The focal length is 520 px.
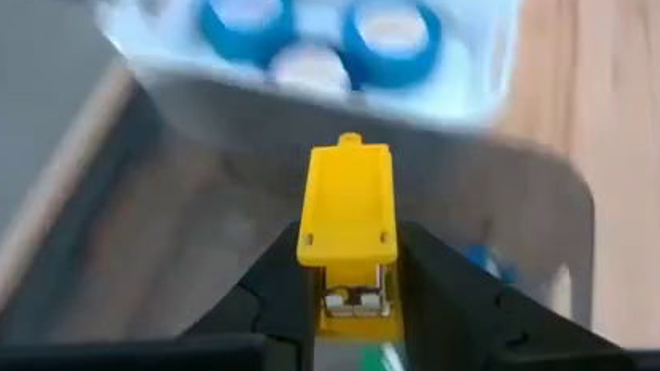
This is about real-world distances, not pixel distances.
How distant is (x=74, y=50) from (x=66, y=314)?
1.369 meters

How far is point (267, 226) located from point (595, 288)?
172 millimetres

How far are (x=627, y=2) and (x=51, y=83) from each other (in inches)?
54.86

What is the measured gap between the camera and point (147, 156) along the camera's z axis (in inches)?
11.86

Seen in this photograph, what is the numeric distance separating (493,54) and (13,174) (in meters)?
1.289

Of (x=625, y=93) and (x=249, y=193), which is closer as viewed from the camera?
(x=249, y=193)

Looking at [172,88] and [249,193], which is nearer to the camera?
[172,88]

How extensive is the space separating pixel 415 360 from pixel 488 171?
0.519 ft

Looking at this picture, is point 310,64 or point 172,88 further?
point 310,64

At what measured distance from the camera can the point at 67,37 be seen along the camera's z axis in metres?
1.435

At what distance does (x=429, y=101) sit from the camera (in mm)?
314

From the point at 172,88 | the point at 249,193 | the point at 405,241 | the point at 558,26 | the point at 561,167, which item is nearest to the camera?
the point at 405,241

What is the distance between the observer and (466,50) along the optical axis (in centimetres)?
32.8

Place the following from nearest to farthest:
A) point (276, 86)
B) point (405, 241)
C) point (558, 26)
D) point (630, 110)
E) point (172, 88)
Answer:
point (405, 241), point (276, 86), point (172, 88), point (630, 110), point (558, 26)

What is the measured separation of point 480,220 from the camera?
0.905 feet

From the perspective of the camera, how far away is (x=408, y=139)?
230mm

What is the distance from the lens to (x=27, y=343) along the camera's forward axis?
252mm

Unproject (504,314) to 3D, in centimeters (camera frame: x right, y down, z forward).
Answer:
(2.3, 1.7, 6.9)

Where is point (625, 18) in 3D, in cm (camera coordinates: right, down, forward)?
(20.6, -11.7, 35.6)

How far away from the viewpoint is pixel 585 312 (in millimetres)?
206

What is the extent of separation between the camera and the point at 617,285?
26.8 cm

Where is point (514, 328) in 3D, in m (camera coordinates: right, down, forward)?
(0.023, 0.018, 0.065)
